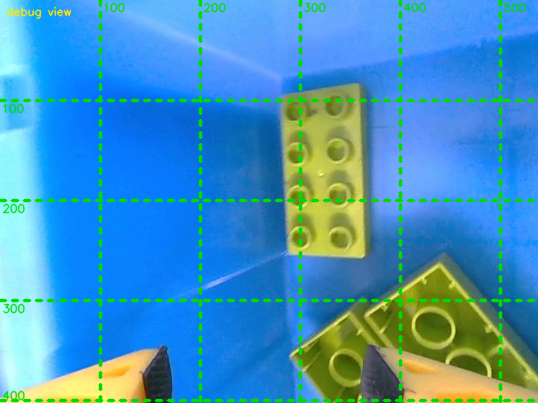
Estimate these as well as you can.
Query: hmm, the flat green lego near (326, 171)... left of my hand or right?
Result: right
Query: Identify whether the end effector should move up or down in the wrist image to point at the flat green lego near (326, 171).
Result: up
